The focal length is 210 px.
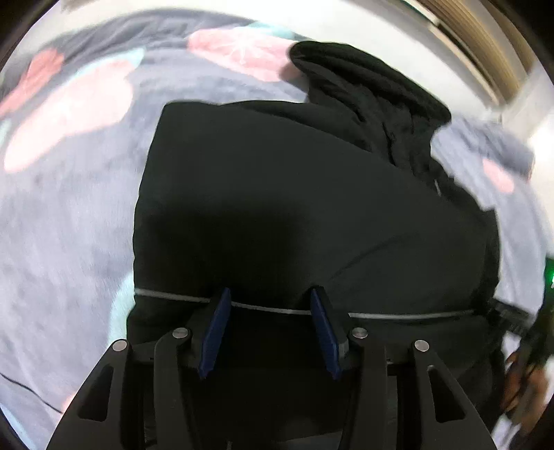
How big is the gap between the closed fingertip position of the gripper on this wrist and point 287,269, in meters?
0.021

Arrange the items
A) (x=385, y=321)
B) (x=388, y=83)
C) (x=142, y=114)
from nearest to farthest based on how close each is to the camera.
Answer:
(x=385, y=321) → (x=142, y=114) → (x=388, y=83)

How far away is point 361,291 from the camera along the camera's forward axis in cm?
12.5

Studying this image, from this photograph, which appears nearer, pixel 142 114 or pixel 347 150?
pixel 347 150

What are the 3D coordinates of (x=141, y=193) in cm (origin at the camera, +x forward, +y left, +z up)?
(11.1, 8.2, 2.5)

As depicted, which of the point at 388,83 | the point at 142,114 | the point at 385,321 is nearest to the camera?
the point at 385,321

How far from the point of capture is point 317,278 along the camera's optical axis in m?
0.121

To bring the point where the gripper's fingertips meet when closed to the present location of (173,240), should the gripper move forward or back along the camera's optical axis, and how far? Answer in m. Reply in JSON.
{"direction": "back", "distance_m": 0.022}

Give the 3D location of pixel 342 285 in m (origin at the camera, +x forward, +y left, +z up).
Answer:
(0.123, -0.041, -0.031)

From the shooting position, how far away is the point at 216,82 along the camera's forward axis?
9.08 inches

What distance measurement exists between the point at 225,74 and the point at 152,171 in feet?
0.778

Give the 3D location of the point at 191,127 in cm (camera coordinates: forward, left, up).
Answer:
(12.2, 5.5, 7.1)

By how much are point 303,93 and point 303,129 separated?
0.640ft

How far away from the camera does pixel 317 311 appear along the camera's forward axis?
0.101 m

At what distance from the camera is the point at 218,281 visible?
0.370 feet

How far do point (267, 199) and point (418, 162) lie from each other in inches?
10.09

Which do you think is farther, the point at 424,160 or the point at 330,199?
the point at 424,160

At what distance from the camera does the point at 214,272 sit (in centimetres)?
11.2

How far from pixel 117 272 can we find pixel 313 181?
139 millimetres

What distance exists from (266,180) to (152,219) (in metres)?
0.070

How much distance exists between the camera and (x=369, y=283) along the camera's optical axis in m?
0.127

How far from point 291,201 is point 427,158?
0.273 metres

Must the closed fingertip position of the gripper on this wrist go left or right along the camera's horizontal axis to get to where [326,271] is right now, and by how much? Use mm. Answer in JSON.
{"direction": "right", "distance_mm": 31}

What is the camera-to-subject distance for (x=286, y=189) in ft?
0.401

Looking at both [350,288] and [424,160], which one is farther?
[424,160]

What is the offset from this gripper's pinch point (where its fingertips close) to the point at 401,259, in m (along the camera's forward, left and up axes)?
(0.002, -0.091, 0.017)

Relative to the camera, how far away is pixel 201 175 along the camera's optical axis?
116mm
